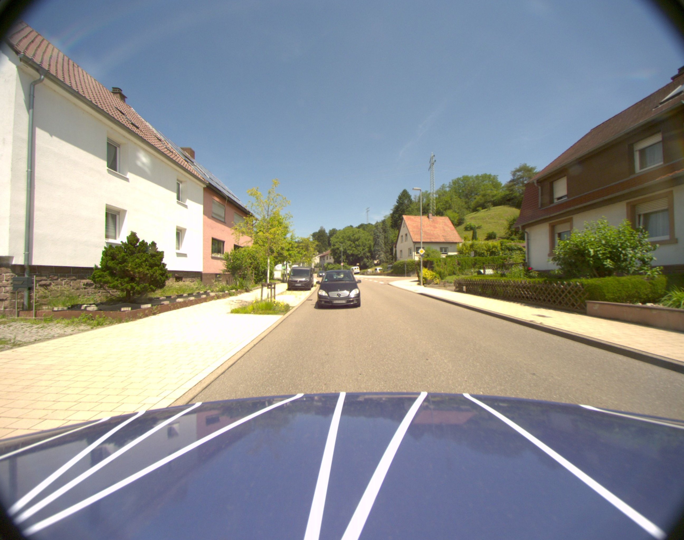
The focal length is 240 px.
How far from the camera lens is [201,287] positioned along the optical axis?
599 inches

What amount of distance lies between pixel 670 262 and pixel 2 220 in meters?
20.1

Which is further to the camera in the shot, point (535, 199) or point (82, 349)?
point (535, 199)

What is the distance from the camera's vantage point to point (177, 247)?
13549 millimetres

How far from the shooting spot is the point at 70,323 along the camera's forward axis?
6322 millimetres

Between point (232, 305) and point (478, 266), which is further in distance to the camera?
point (478, 266)

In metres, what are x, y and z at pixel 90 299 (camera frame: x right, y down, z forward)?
(-8.94, 0.94, 8.48)

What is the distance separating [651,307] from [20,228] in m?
17.3

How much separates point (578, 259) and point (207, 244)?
18.2 m

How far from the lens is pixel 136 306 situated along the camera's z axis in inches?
337

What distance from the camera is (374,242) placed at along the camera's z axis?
68419 mm

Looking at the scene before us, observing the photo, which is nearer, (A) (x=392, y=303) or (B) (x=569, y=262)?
(B) (x=569, y=262)

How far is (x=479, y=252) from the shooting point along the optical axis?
3782 centimetres

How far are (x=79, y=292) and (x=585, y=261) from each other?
16.2 metres

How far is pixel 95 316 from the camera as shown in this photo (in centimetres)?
651

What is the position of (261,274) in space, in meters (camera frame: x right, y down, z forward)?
(-6.65, 0.19, 19.45)

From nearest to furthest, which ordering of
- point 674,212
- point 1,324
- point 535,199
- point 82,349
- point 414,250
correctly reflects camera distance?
1. point 82,349
2. point 1,324
3. point 674,212
4. point 535,199
5. point 414,250

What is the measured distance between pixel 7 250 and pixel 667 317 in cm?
1572

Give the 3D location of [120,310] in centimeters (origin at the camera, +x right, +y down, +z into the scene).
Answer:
(-714, 122, 770)

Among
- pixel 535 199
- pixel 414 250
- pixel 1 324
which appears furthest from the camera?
pixel 414 250

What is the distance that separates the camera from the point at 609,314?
5.98 m

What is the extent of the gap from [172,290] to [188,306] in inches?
147

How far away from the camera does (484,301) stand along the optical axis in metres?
10.8
